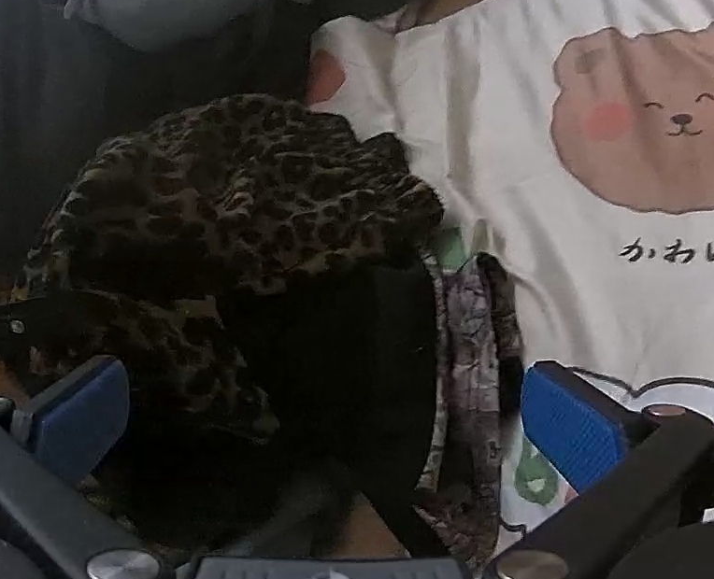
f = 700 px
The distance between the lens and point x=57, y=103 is 25.7 inches.
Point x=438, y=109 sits 23.3 inches from the camera.
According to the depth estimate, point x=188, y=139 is 22.1 inches from the camera.
